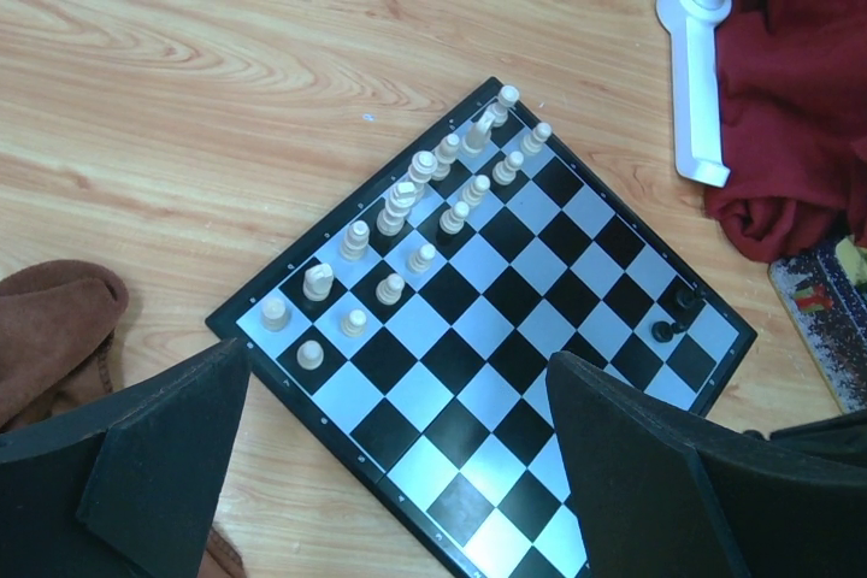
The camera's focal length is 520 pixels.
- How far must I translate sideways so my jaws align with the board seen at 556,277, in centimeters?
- Estimate: 10.9 cm to the right.
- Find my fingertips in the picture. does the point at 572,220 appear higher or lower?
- In the picture, the point at 572,220 appears higher than the fingertips.
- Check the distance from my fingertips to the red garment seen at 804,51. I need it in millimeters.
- The gap is 428 mm.
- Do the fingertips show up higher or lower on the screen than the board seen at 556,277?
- In the image, the fingertips appear lower than the board seen at 556,277.
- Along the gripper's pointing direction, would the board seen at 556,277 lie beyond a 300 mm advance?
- nope
